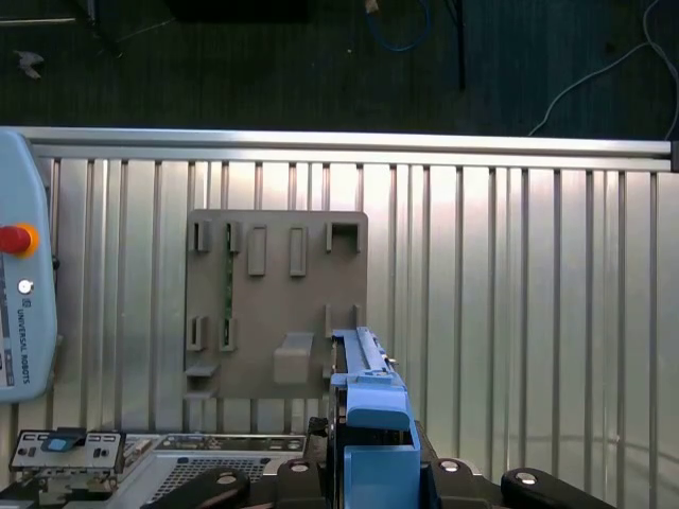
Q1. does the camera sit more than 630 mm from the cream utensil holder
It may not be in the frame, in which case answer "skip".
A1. skip

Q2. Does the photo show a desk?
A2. Yes.

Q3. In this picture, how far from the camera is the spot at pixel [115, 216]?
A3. 488 mm.

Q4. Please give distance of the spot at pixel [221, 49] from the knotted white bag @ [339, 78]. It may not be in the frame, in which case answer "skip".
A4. skip

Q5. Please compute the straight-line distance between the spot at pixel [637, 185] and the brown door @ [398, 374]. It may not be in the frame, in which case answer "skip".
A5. skip

